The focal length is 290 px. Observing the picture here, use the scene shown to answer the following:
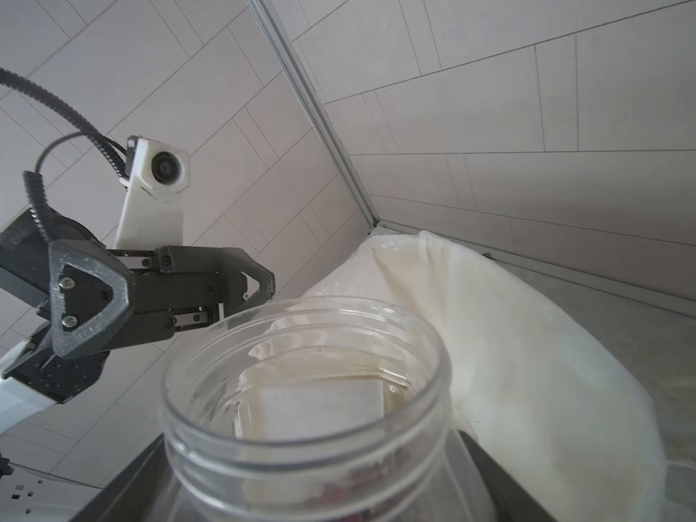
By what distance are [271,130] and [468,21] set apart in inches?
16.98

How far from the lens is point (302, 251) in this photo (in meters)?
0.80

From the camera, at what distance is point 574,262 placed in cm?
53.1

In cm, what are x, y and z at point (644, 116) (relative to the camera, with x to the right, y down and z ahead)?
(29.6, -13.5, 34.6)

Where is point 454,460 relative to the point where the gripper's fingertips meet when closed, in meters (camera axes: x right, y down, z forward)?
(0.038, -0.008, -0.015)

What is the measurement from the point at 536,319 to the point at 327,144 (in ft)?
2.14

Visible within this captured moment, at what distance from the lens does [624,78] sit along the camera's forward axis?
336 millimetres

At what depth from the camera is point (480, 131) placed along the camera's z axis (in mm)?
477

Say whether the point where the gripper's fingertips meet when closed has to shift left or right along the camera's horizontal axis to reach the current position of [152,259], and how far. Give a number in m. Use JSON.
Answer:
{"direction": "left", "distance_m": 0.152}

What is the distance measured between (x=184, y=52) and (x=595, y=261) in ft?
2.59

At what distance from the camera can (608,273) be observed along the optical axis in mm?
504

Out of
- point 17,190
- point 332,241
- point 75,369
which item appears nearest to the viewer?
point 75,369

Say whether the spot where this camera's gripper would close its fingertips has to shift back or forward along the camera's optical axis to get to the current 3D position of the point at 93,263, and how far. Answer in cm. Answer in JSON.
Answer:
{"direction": "forward", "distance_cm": 6.6}

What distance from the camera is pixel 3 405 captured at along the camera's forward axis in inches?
9.31

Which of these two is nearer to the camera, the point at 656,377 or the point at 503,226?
the point at 656,377

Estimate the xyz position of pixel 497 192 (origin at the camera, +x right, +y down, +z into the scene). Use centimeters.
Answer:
(24.8, -10.5, 53.9)

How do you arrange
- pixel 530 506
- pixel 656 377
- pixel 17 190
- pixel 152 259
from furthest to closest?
pixel 17 190, pixel 656 377, pixel 152 259, pixel 530 506

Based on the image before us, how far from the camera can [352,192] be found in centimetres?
82.6

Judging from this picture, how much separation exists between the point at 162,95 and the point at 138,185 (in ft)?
1.49

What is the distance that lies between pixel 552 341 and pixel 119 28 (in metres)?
0.74

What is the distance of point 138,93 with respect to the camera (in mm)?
522

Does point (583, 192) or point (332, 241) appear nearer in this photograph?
point (583, 192)

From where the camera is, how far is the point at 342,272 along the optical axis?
0.30 m

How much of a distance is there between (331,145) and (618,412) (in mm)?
705

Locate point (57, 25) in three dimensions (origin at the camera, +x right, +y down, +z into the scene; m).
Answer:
(-0.479, -0.362, 0.444)

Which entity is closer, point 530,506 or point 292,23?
point 530,506

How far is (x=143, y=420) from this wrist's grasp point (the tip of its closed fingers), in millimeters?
883
